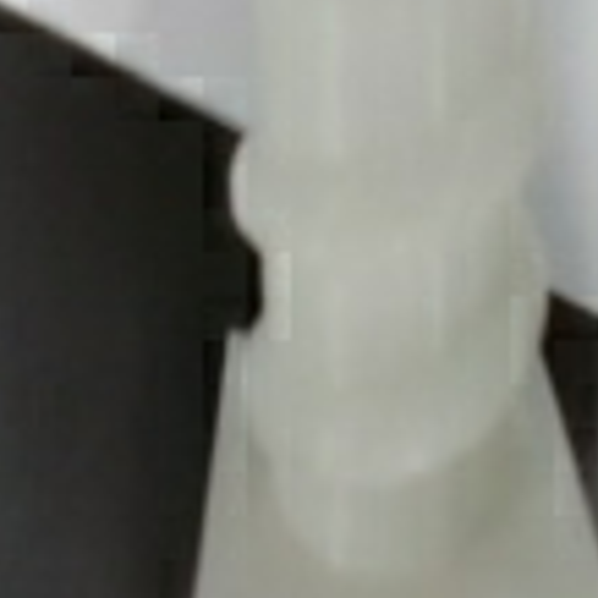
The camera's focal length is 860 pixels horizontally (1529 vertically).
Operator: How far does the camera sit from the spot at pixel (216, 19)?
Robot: That's 8.4 centimeters.
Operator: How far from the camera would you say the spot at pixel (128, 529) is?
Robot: 9.9 centimeters from the camera.
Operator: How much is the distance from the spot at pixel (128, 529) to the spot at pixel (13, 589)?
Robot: About 1.4 centimeters.
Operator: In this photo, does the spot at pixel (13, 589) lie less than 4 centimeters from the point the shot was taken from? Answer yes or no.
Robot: no
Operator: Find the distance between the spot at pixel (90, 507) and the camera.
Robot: 9.9 centimeters from the camera.
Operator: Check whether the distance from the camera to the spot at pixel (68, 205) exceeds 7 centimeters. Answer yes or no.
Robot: yes
